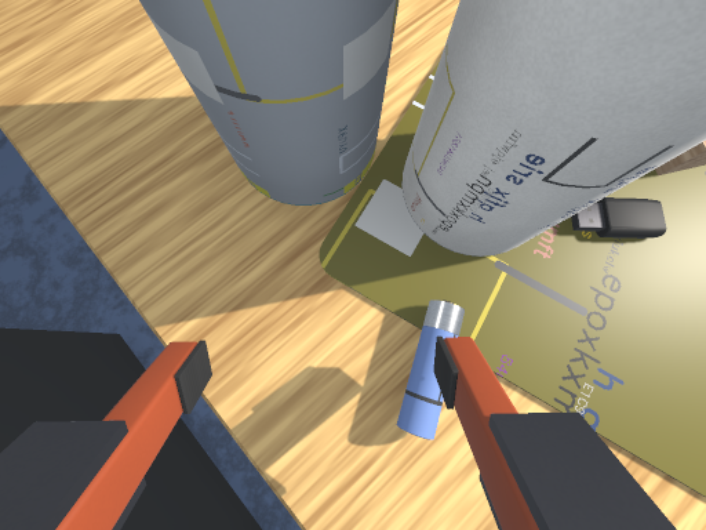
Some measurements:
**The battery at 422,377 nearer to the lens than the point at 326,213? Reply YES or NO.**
YES

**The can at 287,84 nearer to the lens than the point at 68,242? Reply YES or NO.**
YES

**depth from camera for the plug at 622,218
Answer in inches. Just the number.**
5.7

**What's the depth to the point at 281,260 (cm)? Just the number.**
14.8

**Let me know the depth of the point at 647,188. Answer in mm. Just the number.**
158

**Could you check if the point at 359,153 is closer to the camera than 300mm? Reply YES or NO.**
YES

